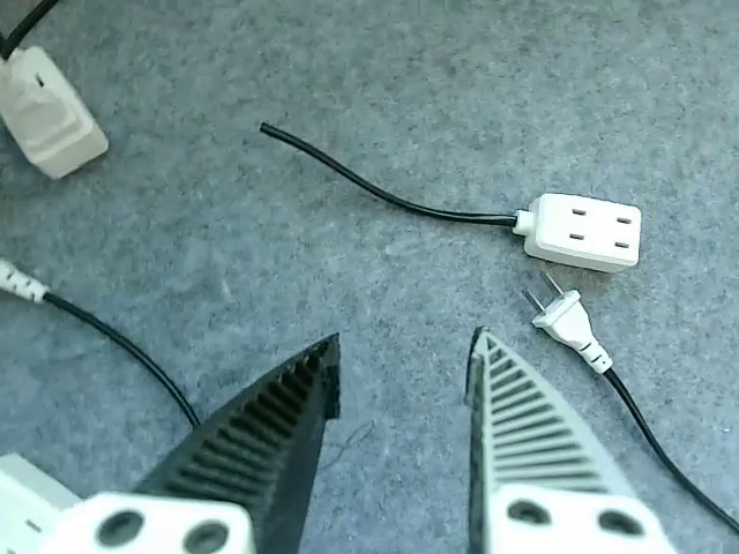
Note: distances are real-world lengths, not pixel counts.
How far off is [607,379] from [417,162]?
13.4 cm

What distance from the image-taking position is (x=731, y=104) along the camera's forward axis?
0.28 m

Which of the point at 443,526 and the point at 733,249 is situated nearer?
the point at 443,526

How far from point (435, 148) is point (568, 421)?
182 mm

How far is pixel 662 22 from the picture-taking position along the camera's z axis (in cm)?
28.4

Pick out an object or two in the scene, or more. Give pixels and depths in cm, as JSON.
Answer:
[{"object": "white outlet socket", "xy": [583, 231], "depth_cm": 23.6}, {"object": "loose two-prong plug", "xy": [565, 324], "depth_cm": 23.9}]

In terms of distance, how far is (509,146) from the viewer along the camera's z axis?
25.9cm

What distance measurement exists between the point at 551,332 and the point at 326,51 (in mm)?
172

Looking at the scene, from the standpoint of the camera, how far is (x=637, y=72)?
0.909ft

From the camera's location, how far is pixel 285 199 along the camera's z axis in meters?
0.24

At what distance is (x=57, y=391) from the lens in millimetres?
215

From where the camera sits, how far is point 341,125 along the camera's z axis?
0.819ft

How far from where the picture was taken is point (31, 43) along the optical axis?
236 millimetres

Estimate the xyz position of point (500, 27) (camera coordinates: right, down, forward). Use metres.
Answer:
(0.068, -0.128, 0.270)

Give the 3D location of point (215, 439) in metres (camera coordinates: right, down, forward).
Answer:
(-0.027, 0.029, 0.092)

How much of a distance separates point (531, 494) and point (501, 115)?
22.0 cm
